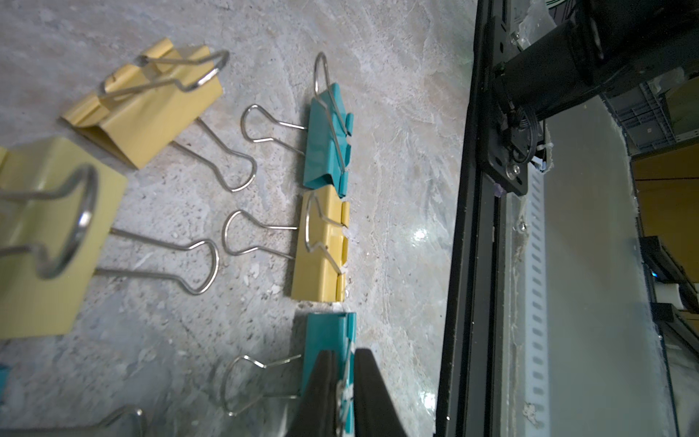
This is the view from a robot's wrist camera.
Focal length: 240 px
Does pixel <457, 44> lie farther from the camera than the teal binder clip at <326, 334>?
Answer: yes
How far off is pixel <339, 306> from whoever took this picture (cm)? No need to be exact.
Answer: 13 cm, roughly.
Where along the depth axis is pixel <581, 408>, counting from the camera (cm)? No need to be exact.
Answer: About 24 cm from the camera.
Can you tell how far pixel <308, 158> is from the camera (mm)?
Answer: Estimated at 128 mm.
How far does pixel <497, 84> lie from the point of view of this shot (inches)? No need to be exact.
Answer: It's 10 in away.
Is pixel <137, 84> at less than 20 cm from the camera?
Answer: yes
